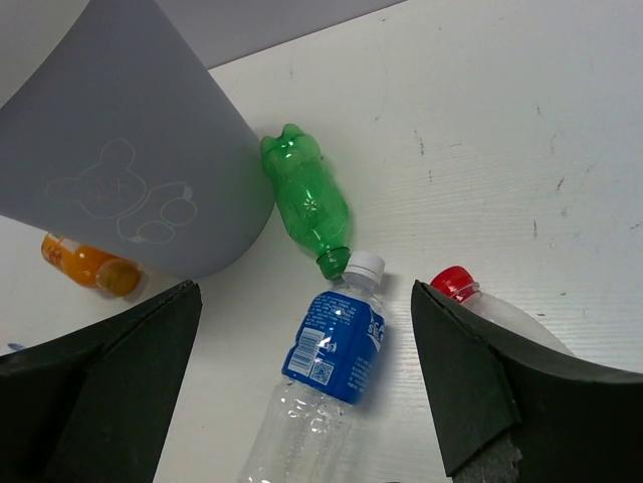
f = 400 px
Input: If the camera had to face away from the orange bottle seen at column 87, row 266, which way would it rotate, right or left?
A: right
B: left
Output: A: right
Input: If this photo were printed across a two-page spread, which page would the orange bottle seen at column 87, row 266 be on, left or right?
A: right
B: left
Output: B: left
